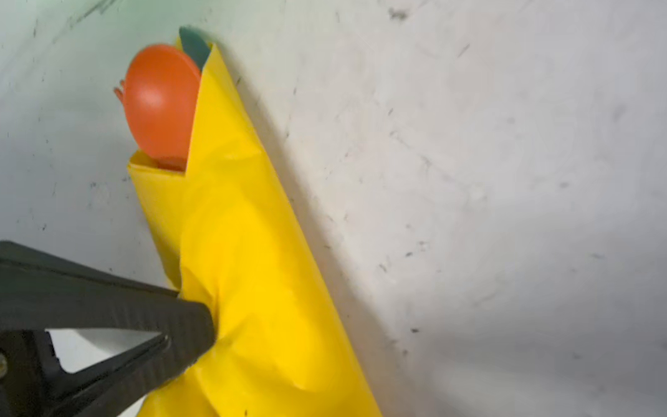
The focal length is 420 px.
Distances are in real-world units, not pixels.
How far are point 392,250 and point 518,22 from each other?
64 mm

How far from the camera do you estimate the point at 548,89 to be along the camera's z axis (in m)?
0.112

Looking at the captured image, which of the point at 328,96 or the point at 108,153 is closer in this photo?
the point at 328,96

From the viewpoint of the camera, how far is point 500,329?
11.2 centimetres

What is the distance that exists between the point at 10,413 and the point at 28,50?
227 millimetres

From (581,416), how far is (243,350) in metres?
0.085

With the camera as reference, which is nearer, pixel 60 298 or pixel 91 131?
pixel 60 298

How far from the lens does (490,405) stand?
11.1 cm

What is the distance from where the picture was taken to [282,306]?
121mm

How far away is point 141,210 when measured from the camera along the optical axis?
17.8 centimetres

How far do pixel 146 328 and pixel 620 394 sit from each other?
12.2 cm

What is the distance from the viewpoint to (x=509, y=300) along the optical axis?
0.366ft

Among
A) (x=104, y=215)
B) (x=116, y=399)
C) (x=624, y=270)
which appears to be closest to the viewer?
(x=624, y=270)

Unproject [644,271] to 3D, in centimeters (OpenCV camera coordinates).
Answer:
(6.5, 1.3, 10.1)

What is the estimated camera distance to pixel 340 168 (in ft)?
0.444

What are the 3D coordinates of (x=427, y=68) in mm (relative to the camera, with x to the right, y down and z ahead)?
(25, -37, 126)

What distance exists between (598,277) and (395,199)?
50 millimetres

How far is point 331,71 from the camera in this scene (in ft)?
0.457

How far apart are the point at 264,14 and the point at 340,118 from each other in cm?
5.2

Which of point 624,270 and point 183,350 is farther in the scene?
point 183,350

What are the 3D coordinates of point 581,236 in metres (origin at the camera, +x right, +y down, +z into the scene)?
(0.055, 0.006, 0.106)

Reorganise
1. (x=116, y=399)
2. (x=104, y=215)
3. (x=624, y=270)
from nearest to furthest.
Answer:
(x=624, y=270), (x=116, y=399), (x=104, y=215)

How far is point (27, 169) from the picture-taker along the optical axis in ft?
0.758
